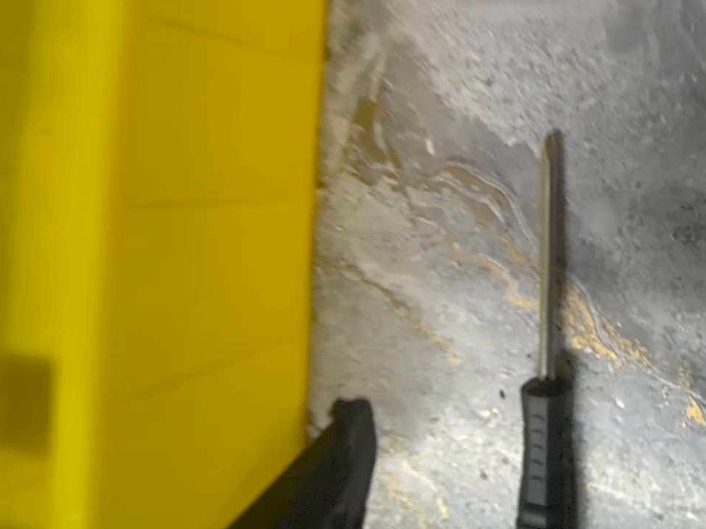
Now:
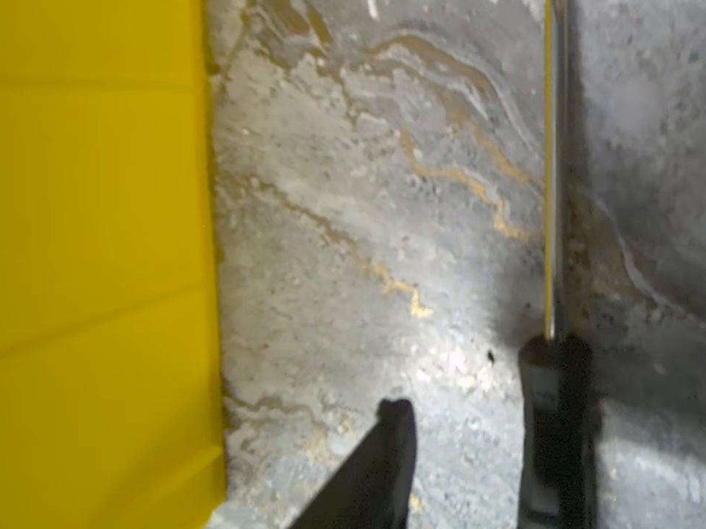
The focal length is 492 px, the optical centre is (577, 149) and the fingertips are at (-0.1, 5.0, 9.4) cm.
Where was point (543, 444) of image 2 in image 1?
[536, 454]
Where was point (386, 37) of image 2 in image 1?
[438, 166]
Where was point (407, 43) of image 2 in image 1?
[452, 171]
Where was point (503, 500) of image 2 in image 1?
[509, 507]
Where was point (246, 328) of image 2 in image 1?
[328, 371]
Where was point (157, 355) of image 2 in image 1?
[267, 391]
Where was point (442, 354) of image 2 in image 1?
[468, 392]
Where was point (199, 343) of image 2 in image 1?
[296, 381]
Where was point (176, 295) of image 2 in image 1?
[283, 344]
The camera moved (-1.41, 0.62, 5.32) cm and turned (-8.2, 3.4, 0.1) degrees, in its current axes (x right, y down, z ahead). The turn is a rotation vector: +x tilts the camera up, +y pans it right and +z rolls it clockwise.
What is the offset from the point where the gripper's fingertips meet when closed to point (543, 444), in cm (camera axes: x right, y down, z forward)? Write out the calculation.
Same point in image 1: (536, 454)
Lens distortion: small
With the camera's turn undone = (536, 454) rotated by (8.2, -3.4, -0.1) degrees = (511, 366)
Shift in y = 366 − 444 = -78 px
Pixels from centre = 366 − 149 = 217 px
Depth = (focal length × move down − pixels from centre × move ahead) ÷ shift = (492 × 0.62 − 217 × 5.32) ÷ (-78) = (305.04 − 1154.44) ÷ (-78) = -849.4 ÷ (-78) = 10.9 cm
Right of the camera ≈ -0.7 cm
Down from the camera ≈ 6.2 cm
From the fingertips = (right, down, depth) − fingertips = (-0.7, 6.2, 10.9) − (-0.1, 5.0, 9.4) = (-0.6, 1.2, 1.5) cm
If I closed now, would that point be between the fingertips? maybe
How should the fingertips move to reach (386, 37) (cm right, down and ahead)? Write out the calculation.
Same point in image 1: (438, 166)
Lens distortion: small, but non-square pixels can throw off triangulation
Estimated depth ≈ 11.6 cm
Right of the camera = (x − centre x) × depth ÷ focal length = (386 − 577) × 11.6 ÷ 492 = -4.5 cm
Down from the camera = (y − centre y) × depth ÷ focal length = (37 − 149) × 11.6 ÷ 492 = -2.6 cm
From the fingertips = (right, down, depth) − fingertips = (-4.5, -2.6, 11.6) − (-0.1, 5.0, 9.4) = (-4.4, -7.6, 2.2) cm
If I closed now, would that point be between the fingertips? no
